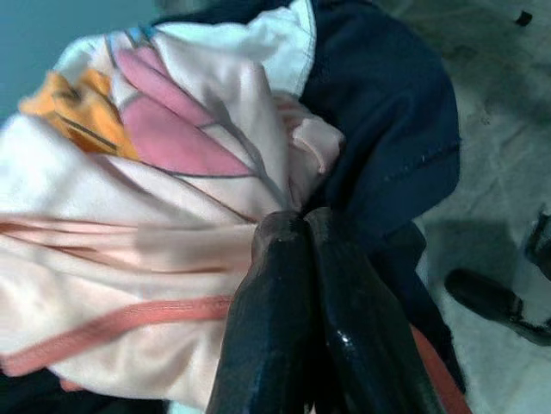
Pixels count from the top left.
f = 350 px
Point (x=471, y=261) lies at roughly 665 millimeters from the camera.
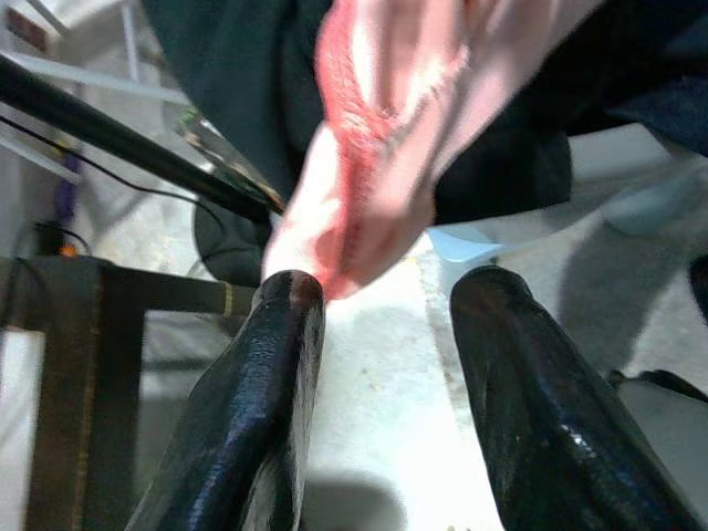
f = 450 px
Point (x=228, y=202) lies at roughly 698 millimeters from the camera.
